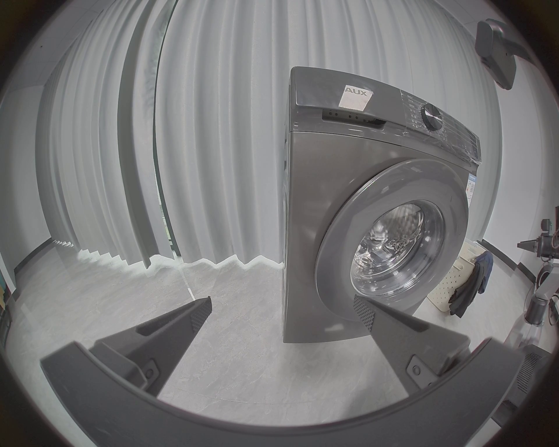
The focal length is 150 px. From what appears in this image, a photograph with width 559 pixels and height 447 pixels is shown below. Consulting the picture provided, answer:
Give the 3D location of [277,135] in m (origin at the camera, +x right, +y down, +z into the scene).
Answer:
(-0.004, -0.423, 0.667)

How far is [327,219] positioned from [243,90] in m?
0.779

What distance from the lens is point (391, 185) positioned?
0.743ft

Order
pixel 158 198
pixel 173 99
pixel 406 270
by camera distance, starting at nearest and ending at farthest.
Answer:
1. pixel 406 270
2. pixel 173 99
3. pixel 158 198

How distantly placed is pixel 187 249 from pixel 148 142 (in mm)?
694

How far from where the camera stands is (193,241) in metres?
0.912

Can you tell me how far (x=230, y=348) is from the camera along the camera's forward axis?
48.7 cm

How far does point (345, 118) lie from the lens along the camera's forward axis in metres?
0.212

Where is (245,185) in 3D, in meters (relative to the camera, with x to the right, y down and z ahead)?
(-0.179, -0.200, 0.791)

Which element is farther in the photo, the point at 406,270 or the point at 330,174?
the point at 406,270

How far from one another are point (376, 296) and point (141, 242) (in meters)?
1.236

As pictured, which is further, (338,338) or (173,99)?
(173,99)

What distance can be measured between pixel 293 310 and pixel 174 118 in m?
1.034

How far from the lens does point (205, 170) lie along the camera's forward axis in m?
0.737

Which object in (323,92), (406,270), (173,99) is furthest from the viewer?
(173,99)

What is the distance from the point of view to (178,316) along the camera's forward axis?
6.4 centimetres

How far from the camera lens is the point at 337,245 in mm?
277

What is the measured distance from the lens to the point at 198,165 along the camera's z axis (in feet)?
2.317

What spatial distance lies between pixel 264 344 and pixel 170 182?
92.9 centimetres

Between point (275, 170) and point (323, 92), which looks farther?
point (275, 170)

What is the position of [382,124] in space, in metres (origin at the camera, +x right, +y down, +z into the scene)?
(0.184, -0.176, 0.207)

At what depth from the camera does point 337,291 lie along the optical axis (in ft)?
1.097

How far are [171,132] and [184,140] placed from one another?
3.78 inches
